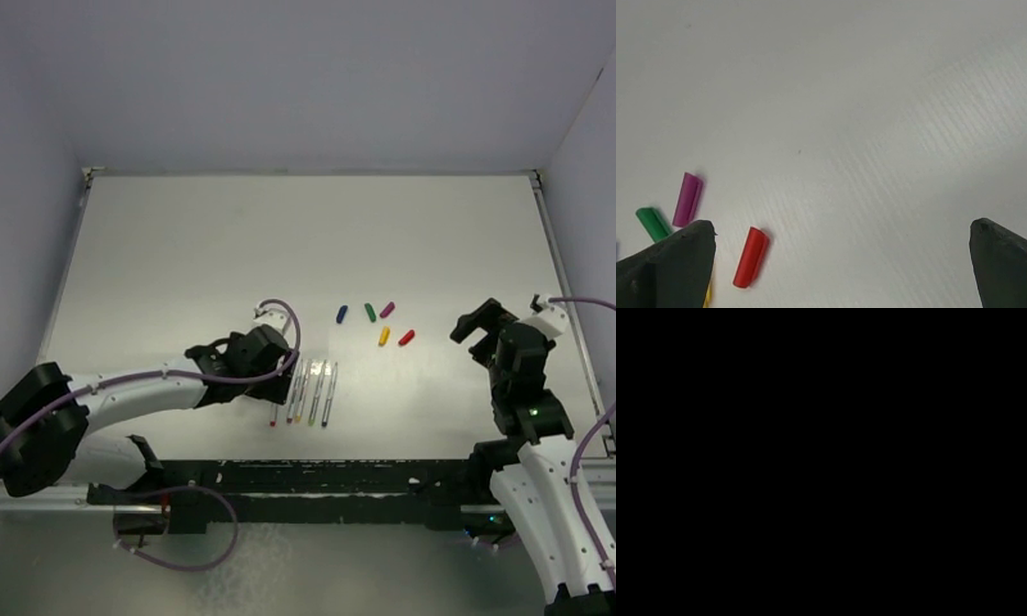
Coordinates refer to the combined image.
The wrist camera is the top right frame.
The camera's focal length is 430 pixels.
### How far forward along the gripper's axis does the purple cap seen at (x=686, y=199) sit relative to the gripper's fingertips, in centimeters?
11.3

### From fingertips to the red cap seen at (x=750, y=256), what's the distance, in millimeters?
162

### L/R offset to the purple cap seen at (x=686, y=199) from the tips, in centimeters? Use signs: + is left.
11.8

